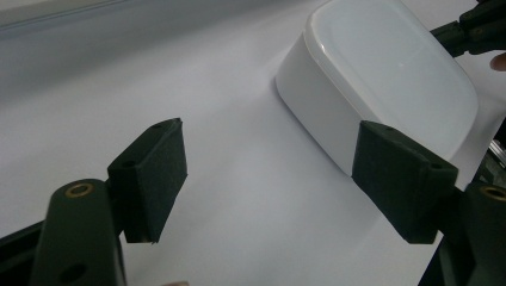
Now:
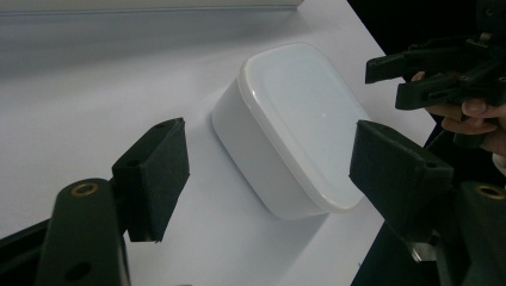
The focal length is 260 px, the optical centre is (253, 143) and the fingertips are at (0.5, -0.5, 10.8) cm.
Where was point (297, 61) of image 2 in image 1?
[365, 6]
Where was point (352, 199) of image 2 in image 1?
[452, 145]
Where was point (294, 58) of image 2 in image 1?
[361, 4]
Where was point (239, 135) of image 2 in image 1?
[307, 95]
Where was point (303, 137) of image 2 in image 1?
[380, 89]
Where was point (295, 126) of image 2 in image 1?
[370, 78]
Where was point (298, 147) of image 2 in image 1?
[377, 100]
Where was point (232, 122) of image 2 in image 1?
[298, 83]
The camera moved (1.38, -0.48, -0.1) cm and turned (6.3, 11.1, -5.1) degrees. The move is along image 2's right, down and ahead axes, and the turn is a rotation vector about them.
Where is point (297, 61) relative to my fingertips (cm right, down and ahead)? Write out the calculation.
Same point in image 1: (365, 6)
Lens distortion: small
Corrected for the turn = (365, 6) rotated by (-6.3, -11.1, 5.1) degrees = (315, 55)
Disparity in x = 315 - 297 = 18 px
Pixels from centre = 315 - 253 = 62 px
Depth = (focal length * move right - pixels from centre * move ahead) / disparity = (260 * 1.38 - 62 * (-0.1)) / 18 = (358.8 - (-6.2)) / 18 = 365 / 18 = 20.3 cm
Right of the camera = (x - centre x) * depth / focal length = (297 - 253) * 20.3 / 260 = 3.4 cm
Down from the camera = (y - centre y) * depth / focal length = (61 - 143) * 20.3 / 260 = -6.4 cm
From the fingertips = (right, down, depth) - fingertips = (3.4, -6.4, 20.3) - (0.5, -0.5, 10.8) = (2.9, -5.9, 9.5) cm
Between the fingers? no
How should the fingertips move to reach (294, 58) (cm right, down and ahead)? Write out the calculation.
Same point in image 1: (361, 4)
Lens distortion: small, but the parallax is too slight for a reliable depth
Estimated depth ~ 19.8 cm
Right of the camera = (x - centre x) * depth / focal length = (294 - 253) * 19.8 / 260 = 3.1 cm
Down from the camera = (y - centre y) * depth / focal length = (58 - 143) * 19.8 / 260 = -6.5 cm
From the fingertips = (right, down, depth) - fingertips = (3.1, -6.5, 19.8) - (0.5, -0.5, 10.8) = (2.6, -6.0, 9.0) cm
Between the fingers? no
